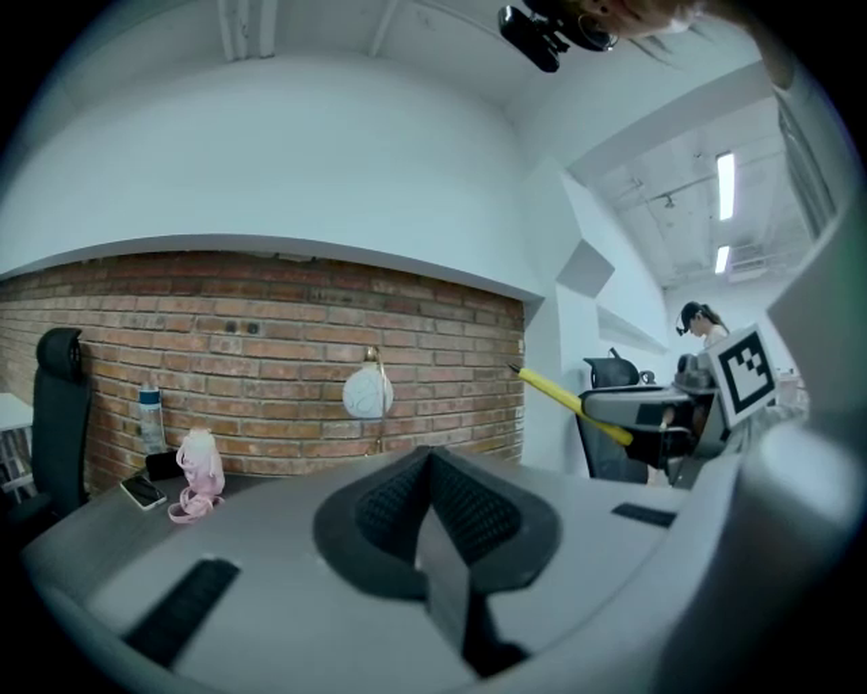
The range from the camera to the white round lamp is 46.9 centimeters.
